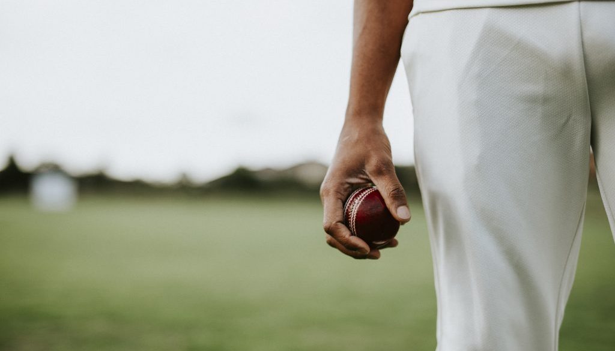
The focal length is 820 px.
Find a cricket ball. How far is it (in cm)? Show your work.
Position in the image: (369, 217)
Endpoints: (354, 192), (387, 243)
Span in pixels = √((387 − 354)² + (243 − 192)²) = 61 px
Physical span ≈ 7.1 cm
Distance from the camera = focal length × physical span ÷ span in pixels = 820 × 7.1 ÷ 61 = 95.4 cm
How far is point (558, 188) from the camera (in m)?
0.718
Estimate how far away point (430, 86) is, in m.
0.749
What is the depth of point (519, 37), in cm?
70.7
